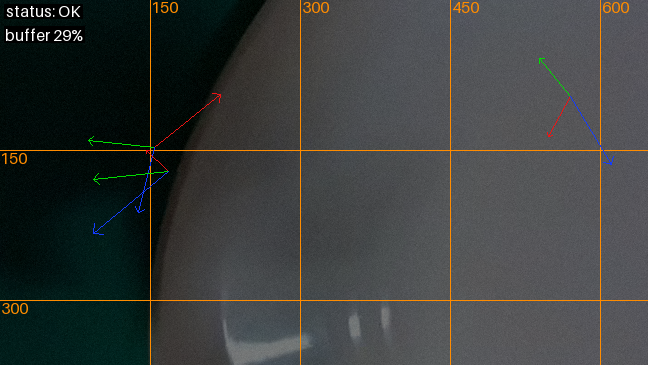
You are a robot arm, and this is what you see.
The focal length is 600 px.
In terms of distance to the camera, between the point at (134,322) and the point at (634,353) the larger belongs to the point at (634,353).
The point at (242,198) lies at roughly 4.6in from the camera.
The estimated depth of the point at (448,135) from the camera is 4.9in.
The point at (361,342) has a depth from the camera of 5.3in.
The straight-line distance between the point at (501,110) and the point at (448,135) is 0.5in.
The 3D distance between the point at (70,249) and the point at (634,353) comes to 5.5in.
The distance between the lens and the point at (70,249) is 4.3in.
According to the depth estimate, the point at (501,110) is 5.0in from the camera.
